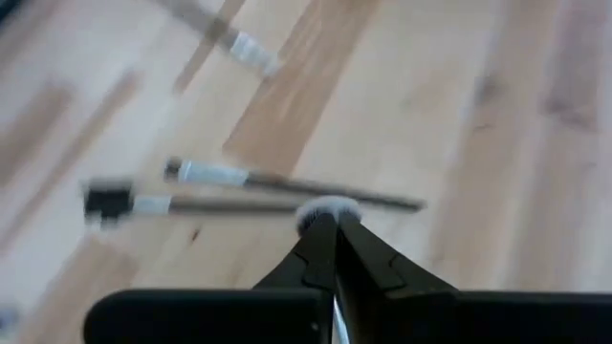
As for pixel (465, 28) and pixel (320, 164), the farther away is pixel (465, 28).
The depth of pixel (399, 236) is 17.6 centimeters.
Measured from the camera, pixel (213, 161) is 18.9 centimeters away.
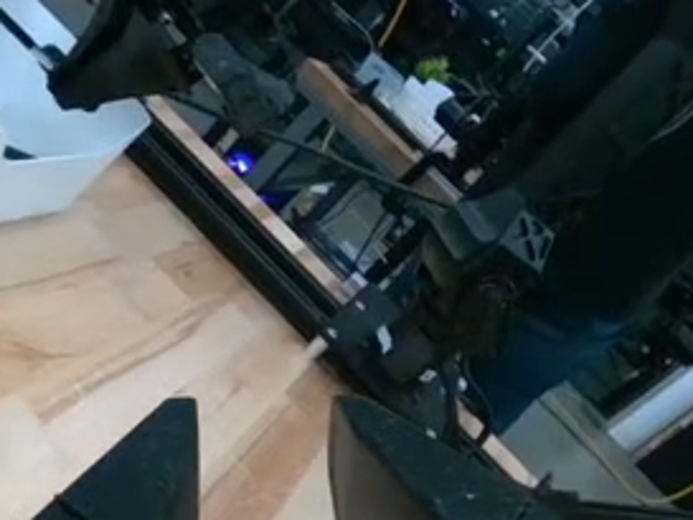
As for pixel (349, 298) and pixel (397, 394), the farther away is pixel (349, 298).
The depth of pixel (123, 490) is 7.3 centimeters.
Measured from the camera, pixel (681, 518) is 63.5 centimeters away.
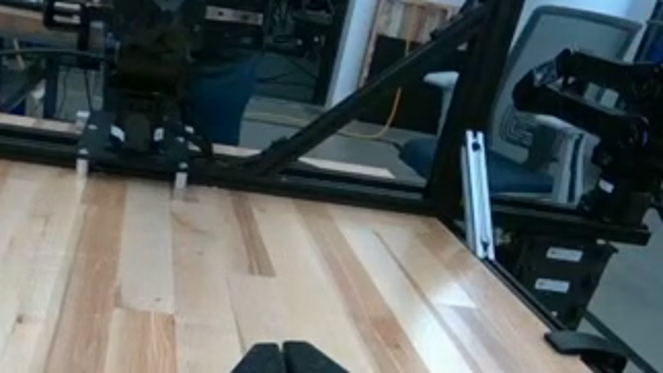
As for pixel (547, 167) and pixel (136, 203), the farther away is pixel (547, 167).
The depth of pixel (235, 294) is 51.2 centimeters.
Measured from the camera, pixel (397, 316) is 54.1 centimeters away.
